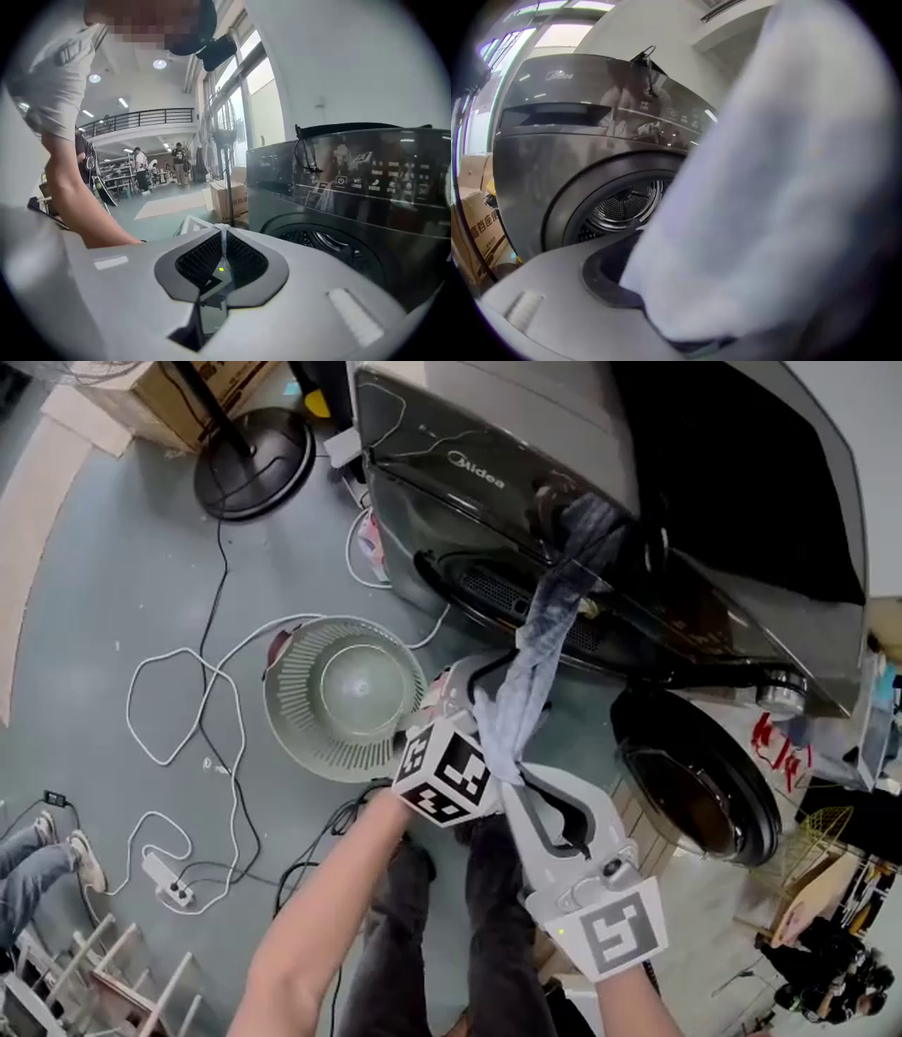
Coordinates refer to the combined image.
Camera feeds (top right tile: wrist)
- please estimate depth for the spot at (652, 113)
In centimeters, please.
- The spot at (652, 113) sits about 14.6 centimeters away.
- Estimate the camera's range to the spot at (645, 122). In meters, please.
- I'd estimate 0.143 meters.
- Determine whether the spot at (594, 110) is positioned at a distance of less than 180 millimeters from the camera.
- Yes
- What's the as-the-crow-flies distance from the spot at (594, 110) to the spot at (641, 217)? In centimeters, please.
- It's about 68.4 centimeters.
